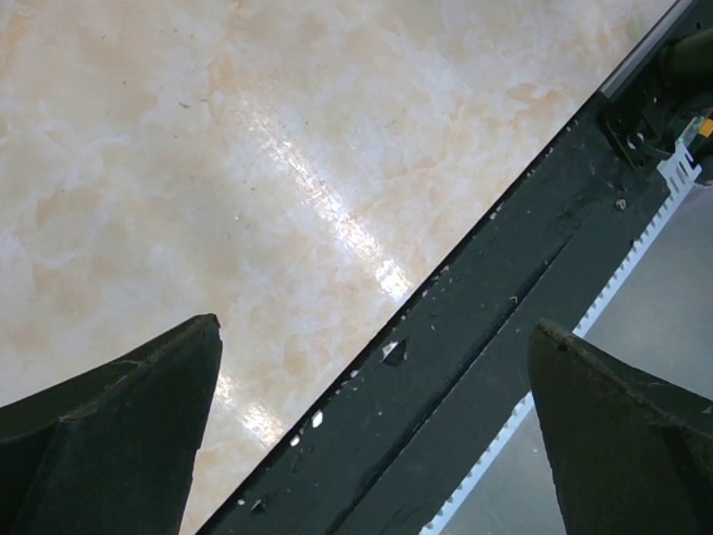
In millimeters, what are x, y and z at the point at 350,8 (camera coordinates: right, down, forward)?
(-4, -162, 338)

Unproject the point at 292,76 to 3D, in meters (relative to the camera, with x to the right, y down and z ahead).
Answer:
(-0.038, -0.114, 0.323)

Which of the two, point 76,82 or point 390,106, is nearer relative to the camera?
point 76,82

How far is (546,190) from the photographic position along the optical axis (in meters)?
0.406

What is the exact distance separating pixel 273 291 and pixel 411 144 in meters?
0.133

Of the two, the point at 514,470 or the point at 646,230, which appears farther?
the point at 646,230

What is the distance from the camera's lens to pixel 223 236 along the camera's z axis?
309 millimetres

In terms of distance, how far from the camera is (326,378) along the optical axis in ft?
1.104

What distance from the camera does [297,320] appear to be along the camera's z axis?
0.328 meters

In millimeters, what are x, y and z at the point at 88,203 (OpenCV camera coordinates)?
(-137, -33, 280)

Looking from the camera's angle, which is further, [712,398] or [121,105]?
[712,398]

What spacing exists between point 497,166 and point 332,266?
146 mm

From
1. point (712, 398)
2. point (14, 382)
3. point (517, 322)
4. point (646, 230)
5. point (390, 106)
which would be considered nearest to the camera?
point (14, 382)

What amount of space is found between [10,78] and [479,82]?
0.283 m

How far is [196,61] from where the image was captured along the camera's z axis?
0.986 feet

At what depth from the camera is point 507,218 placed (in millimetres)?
391

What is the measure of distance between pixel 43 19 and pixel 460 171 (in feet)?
0.845

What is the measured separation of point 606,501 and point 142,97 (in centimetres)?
28.2

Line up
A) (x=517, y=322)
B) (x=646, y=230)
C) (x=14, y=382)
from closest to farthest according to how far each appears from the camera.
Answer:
1. (x=14, y=382)
2. (x=517, y=322)
3. (x=646, y=230)

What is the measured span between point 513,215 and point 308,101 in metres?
0.170

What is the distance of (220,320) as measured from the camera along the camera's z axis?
1.015 feet

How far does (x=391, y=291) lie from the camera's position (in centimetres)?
35.4

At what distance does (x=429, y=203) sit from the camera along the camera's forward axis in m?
0.365
